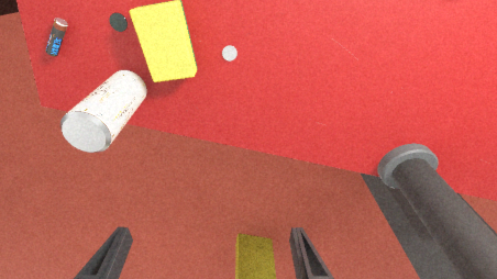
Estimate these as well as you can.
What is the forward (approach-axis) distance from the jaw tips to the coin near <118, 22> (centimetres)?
The coin near <118, 22>: 28.6 centimeters.
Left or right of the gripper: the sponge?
I'm going with left.
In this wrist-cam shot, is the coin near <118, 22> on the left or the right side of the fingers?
I'm going with left.
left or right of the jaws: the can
Left, I think.
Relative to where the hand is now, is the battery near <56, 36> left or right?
The battery near <56, 36>? left.
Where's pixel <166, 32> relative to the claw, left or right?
Left, judging by the image.
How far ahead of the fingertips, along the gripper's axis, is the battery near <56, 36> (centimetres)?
27.6 centimeters ahead.
